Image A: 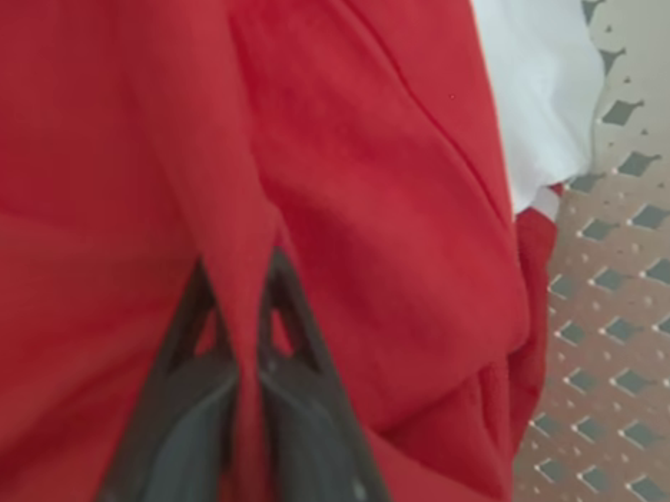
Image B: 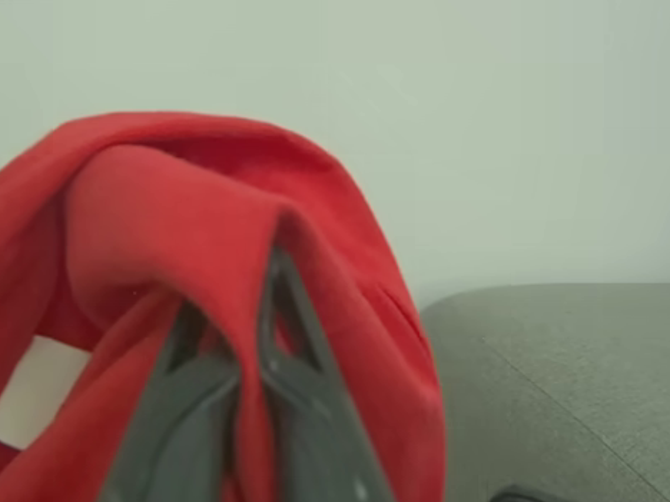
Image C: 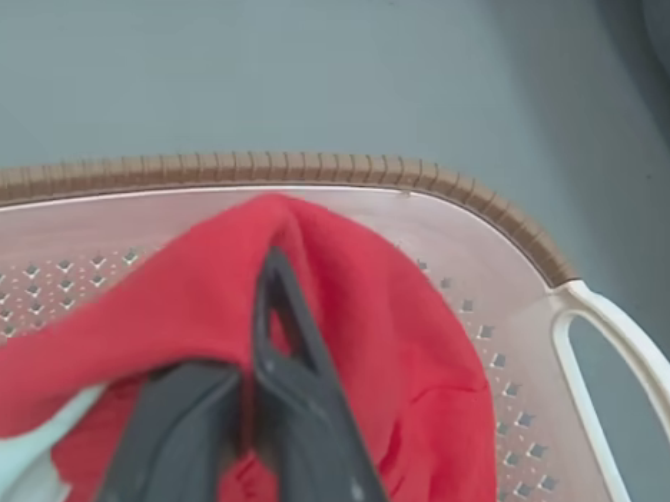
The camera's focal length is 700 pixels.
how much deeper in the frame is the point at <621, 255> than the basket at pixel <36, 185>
Looks like 27.4 cm.
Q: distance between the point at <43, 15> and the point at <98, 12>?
Best guess: 3.5 cm.
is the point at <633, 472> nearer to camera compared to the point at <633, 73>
Yes.
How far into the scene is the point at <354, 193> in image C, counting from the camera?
Close to 27.1 cm.
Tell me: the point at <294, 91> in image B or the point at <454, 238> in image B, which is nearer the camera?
The point at <294, 91> in image B is closest.
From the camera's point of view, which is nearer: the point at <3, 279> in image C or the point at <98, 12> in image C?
The point at <3, 279> in image C, I think.
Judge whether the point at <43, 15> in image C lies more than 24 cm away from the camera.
Yes.
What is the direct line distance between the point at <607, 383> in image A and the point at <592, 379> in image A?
Best guess: 0.4 cm.
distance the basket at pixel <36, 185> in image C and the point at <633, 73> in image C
Approximately 49.9 cm.
